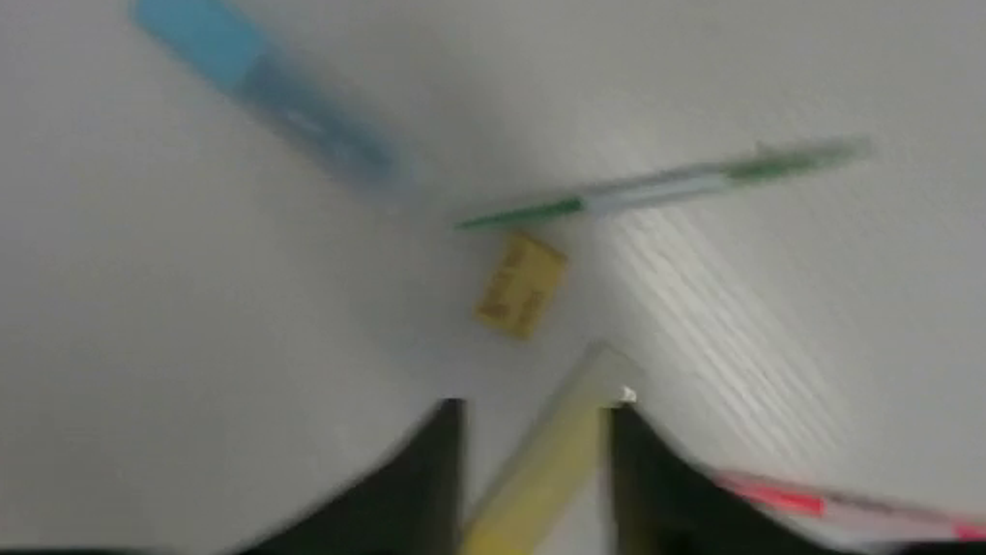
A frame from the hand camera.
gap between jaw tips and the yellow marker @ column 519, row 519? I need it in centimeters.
13.3 centimeters, roughly.

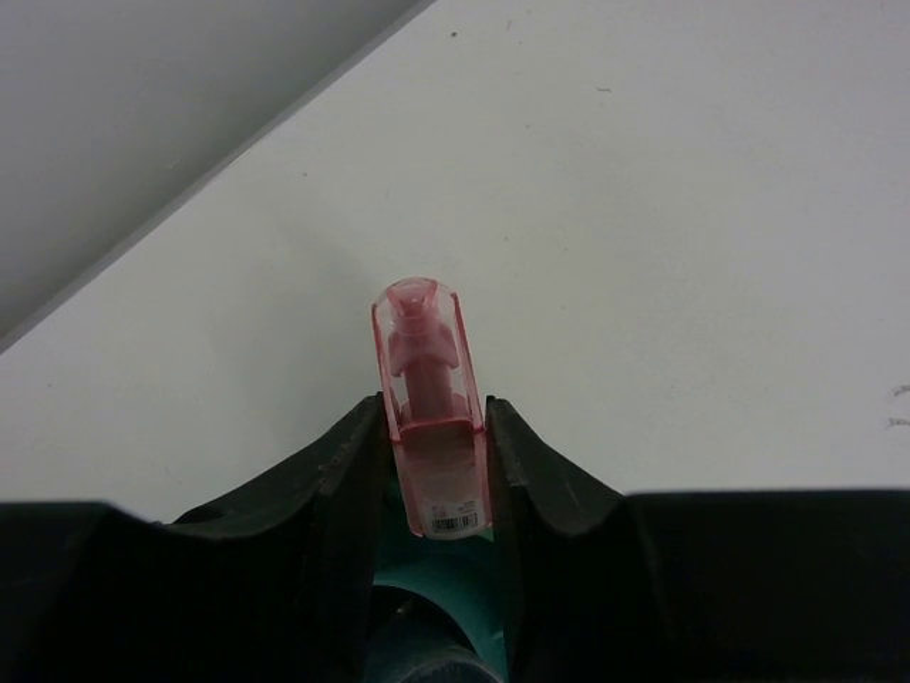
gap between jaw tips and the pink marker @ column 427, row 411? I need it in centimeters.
1.3 centimeters, roughly.

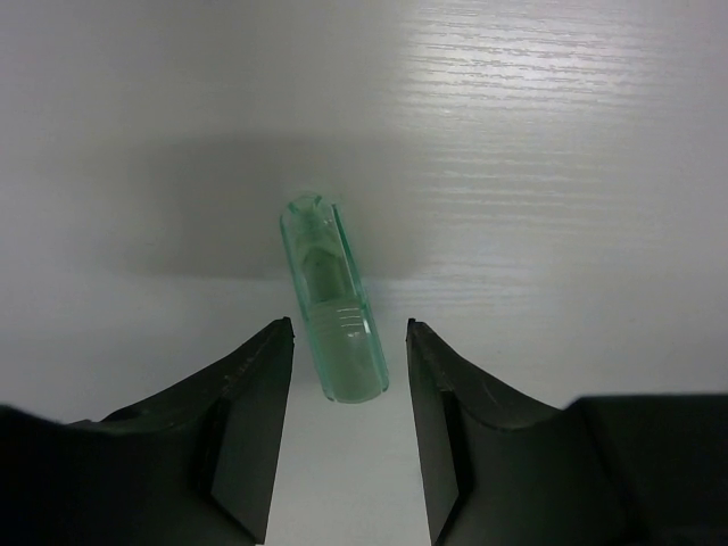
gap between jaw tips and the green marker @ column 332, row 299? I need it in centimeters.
1.5 centimeters, roughly.

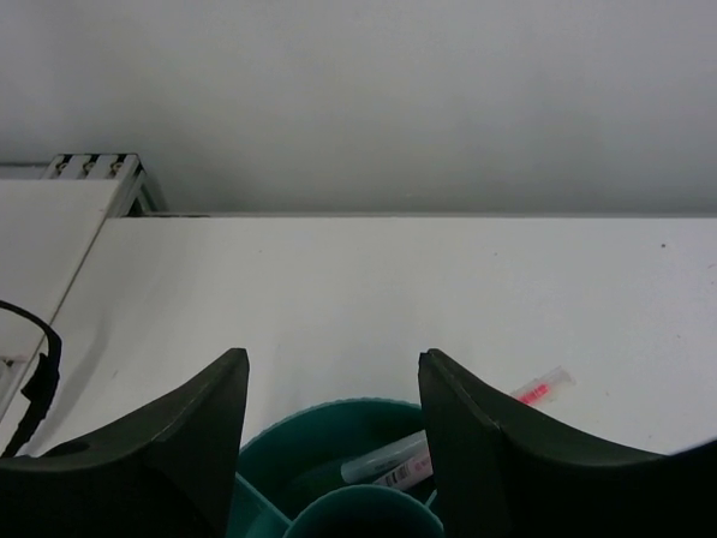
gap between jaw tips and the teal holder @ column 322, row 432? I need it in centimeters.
8.2 centimeters, roughly.

